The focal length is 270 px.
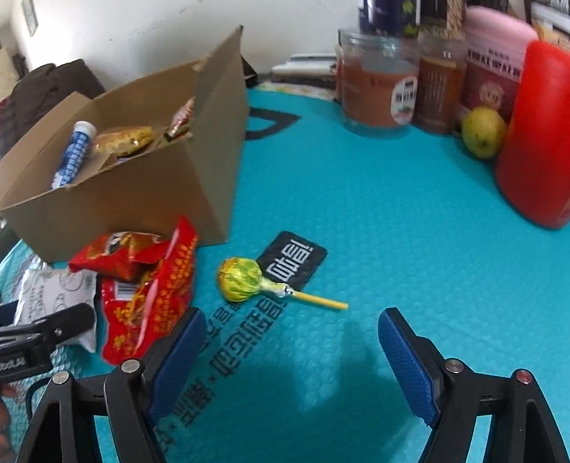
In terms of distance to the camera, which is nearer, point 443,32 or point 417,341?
point 417,341

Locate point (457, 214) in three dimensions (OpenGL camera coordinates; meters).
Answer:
(0.135, 0.014, -0.180)

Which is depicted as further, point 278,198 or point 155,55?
point 155,55

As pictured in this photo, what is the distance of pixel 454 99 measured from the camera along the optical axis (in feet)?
0.726

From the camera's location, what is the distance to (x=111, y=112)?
30.6cm

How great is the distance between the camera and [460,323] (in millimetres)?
127

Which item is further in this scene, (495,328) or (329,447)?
(495,328)

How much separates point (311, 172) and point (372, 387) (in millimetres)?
175

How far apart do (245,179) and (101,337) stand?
6.98 inches

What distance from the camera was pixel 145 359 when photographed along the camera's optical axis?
75 millimetres

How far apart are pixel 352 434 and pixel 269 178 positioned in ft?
0.657

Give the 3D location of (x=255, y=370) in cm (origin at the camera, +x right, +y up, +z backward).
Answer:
(-1.6, -7.4, -13.0)

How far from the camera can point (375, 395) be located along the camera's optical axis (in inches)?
4.42

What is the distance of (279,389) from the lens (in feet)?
0.399

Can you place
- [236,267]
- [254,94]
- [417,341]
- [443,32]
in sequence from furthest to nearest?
[254,94], [443,32], [236,267], [417,341]

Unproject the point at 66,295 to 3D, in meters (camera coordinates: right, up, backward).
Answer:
(-0.152, -0.043, -0.136)

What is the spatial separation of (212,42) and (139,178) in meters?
0.538

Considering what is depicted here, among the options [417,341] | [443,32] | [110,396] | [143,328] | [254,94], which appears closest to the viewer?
[110,396]

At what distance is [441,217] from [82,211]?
0.850 feet

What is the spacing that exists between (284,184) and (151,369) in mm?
179

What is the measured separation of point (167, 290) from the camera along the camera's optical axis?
126 mm

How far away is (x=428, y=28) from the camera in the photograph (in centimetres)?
17.2

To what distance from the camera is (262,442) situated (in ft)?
0.339
